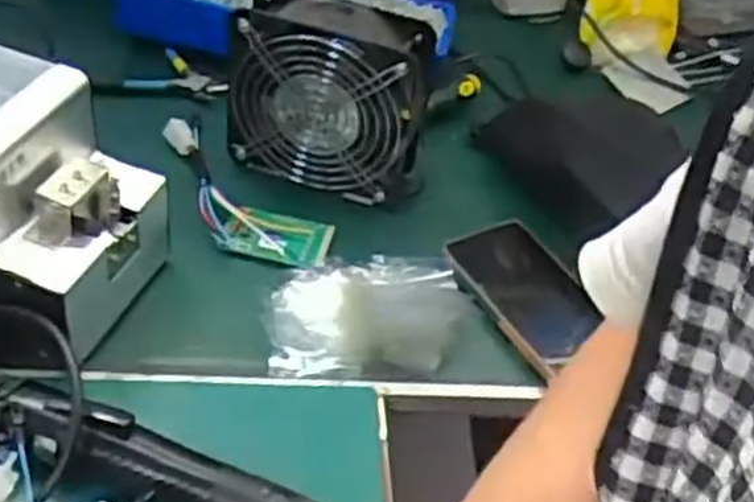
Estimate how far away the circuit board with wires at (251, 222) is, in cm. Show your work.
Endpoints: (162, 133), (326, 256)
True span ~ 16.1 cm
Apparent span = sqrt((326 - 162)**2 + (256 - 133)**2) = 205 px
Focal length ~ 910 px
Distance from the camera = focal length * true span / apparent span = 910 * 16.1 / 205 = 71.5 cm
